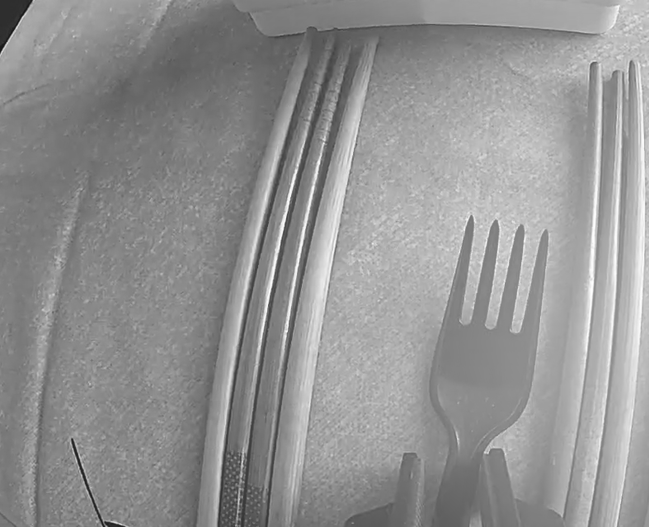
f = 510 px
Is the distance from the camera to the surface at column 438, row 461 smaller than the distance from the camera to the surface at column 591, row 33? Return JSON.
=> {"result": true}
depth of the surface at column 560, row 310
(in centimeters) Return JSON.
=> {"result_cm": 12.4}
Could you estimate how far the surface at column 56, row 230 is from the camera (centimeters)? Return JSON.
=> {"result_cm": 19.1}
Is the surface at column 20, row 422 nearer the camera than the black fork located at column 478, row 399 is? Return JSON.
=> {"result": false}
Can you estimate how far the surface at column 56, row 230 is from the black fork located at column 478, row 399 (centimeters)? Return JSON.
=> {"result_cm": 17.4}
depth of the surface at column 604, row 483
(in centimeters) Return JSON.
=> {"result_cm": 10.2}
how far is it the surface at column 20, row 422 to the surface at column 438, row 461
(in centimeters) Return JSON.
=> {"result_cm": 16.2}
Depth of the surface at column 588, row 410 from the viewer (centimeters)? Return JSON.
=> {"result_cm": 11.0}
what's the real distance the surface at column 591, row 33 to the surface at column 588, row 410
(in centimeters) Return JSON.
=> {"result_cm": 12.9}
